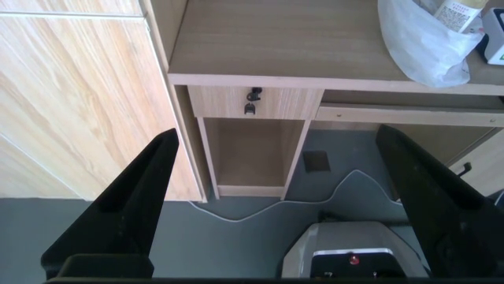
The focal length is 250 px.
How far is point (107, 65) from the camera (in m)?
0.466
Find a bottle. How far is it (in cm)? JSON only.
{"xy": [457, 12], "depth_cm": 45.9}
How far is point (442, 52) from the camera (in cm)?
45.9
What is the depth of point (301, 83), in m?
0.512
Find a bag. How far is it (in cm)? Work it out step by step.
Pixel: (429, 50)
Edge pixels: (415, 80), (431, 15)
Span in the image = √((431 - 415)² + (80 - 15)²) = 67 px
Real span ≈ 11.8 cm
Distance = focal length × real span / span in the image = 250 × 11.8 / 67 = 44.0 cm
